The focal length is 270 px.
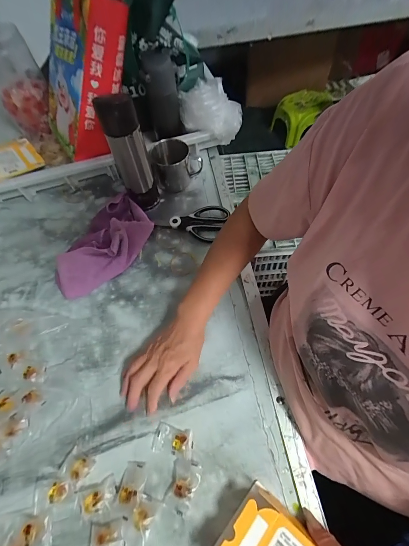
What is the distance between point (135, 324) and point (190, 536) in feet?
0.963

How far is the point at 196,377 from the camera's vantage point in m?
0.426

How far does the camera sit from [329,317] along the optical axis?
0.905 ft

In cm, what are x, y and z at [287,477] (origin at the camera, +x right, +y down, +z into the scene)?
(11.0, 26.9, 35.7)

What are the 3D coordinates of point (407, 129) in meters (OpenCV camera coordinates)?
(0.154, -0.109, 0.205)

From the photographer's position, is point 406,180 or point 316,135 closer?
point 406,180

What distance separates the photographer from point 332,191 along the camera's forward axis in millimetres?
260

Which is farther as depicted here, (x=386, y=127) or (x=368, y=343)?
(x=368, y=343)

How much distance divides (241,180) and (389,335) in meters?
0.823

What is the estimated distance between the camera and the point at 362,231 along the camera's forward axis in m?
0.246

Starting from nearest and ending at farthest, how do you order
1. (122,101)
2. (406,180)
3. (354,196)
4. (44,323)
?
(406,180) < (354,196) < (122,101) < (44,323)

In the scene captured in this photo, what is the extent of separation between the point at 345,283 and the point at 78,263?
0.456 m

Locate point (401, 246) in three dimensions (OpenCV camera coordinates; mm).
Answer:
(160, -22, 220)

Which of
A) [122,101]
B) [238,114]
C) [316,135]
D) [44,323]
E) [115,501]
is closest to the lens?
[316,135]

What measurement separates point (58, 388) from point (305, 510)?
0.385 m

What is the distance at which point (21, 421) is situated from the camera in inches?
15.74

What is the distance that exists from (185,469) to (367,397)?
25.4 cm

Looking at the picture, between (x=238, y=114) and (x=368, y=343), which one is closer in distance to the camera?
(x=368, y=343)

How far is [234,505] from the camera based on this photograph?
0.347 meters

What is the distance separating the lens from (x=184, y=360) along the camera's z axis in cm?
40.1

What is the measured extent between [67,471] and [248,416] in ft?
0.855

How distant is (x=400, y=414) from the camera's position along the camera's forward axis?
236 mm

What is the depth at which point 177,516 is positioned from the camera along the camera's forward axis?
0.343 meters
